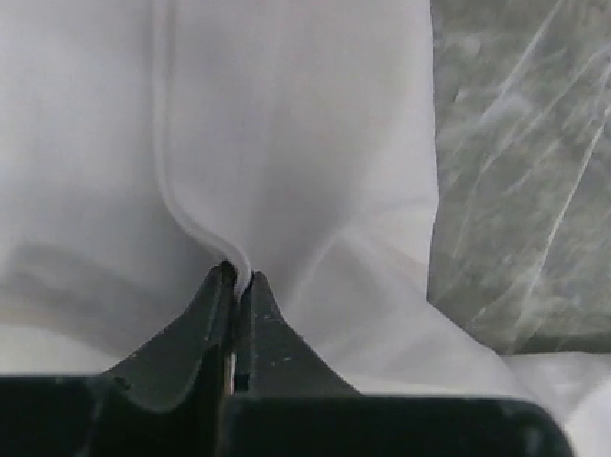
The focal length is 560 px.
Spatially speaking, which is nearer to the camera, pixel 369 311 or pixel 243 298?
pixel 243 298

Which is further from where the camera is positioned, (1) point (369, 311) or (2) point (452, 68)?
(1) point (369, 311)

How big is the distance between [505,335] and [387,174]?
10.6 centimetres

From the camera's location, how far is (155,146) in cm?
13.4

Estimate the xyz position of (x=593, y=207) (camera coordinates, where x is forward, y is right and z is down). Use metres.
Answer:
(0.219, 0.108, -0.008)

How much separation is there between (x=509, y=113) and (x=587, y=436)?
7.75 inches

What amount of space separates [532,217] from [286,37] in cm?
11.8

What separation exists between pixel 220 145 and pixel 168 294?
0.044 m

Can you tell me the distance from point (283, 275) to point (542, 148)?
3.91 inches

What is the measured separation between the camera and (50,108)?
119 millimetres

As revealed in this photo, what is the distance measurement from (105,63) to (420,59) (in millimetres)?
84

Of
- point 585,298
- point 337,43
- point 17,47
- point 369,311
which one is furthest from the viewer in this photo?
point 585,298

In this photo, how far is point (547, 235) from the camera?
215 mm

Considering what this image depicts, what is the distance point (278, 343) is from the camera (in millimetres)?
95

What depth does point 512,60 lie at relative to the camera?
171 mm

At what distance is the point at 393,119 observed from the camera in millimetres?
159

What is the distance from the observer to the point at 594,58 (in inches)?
7.28

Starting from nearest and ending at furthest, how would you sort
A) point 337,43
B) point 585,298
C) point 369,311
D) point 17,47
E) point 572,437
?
point 17,47, point 337,43, point 369,311, point 585,298, point 572,437

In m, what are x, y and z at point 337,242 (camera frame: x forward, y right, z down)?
(0.169, 0.009, 0.004)

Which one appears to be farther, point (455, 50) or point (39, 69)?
point (455, 50)

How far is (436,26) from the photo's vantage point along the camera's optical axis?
0.154 m

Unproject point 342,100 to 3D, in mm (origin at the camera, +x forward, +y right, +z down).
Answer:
(151, 10, -34)

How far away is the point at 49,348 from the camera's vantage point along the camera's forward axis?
0.145 m
